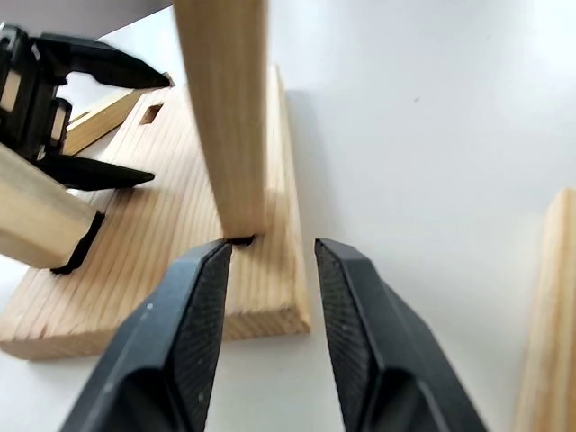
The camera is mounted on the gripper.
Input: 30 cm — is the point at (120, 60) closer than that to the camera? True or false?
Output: True
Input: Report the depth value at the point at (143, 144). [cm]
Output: The depth is 20.2 cm.
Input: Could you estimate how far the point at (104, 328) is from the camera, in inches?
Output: About 4.5 in from the camera.
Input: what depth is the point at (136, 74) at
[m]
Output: I'd estimate 0.168 m.
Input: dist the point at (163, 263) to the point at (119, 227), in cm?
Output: ~4.5 cm
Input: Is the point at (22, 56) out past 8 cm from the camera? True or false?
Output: True
